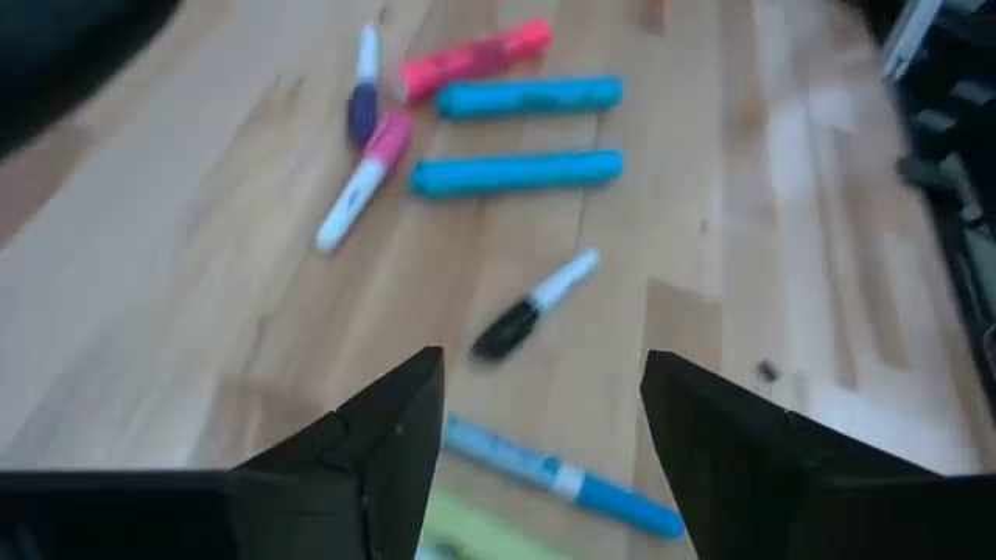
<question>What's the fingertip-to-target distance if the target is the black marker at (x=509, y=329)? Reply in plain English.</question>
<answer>Right now, the black marker at (x=509, y=329) is 11.2 cm from the gripper tips.</answer>
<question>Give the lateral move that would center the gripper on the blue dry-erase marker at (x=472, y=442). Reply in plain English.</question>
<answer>The sideways correction needed to align the end effector with the blue dry-erase marker at (x=472, y=442) is 2.2 cm to the left.</answer>
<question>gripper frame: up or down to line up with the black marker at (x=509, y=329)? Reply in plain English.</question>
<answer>For pointing at the black marker at (x=509, y=329), the required vertical shift in gripper coordinates is down.</answer>
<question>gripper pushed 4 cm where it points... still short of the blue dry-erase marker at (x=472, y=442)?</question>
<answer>yes</answer>
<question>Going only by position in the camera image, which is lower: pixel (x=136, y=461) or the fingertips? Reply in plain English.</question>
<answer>In the camera image, pixel (x=136, y=461) appears lower than the fingertips.</answer>
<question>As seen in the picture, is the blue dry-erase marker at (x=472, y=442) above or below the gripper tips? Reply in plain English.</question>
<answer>The blue dry-erase marker at (x=472, y=442) appears below the gripper tips in the picture.</answer>
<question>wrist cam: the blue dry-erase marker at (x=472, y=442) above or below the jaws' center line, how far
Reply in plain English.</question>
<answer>In the gripper's frame, the blue dry-erase marker at (x=472, y=442) sits relative to its pointing line, up or down, at 6.9 cm down.</answer>
